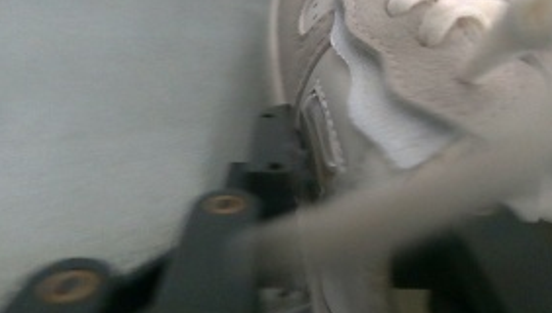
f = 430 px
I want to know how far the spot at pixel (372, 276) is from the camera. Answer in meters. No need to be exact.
0.08 m
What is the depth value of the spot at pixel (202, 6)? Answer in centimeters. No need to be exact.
16 cm
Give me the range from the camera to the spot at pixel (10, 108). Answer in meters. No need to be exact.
0.12 m
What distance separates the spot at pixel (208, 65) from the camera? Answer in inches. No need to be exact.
6 in
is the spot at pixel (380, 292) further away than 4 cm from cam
yes
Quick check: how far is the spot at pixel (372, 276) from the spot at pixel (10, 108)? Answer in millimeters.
106 mm
